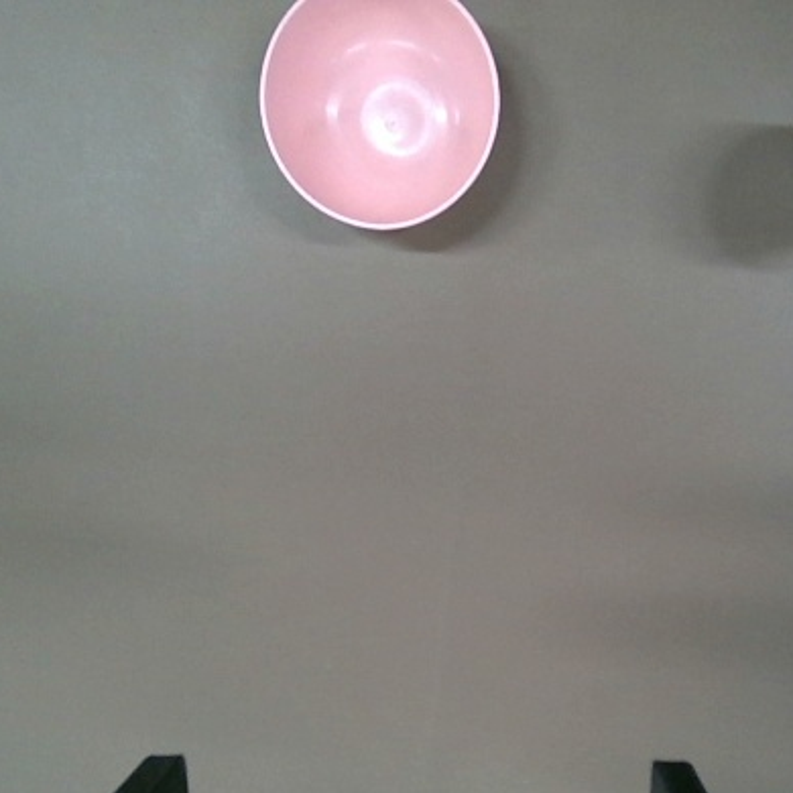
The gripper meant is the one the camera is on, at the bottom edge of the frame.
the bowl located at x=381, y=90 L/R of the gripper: left
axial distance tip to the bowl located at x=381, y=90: 35 centimeters
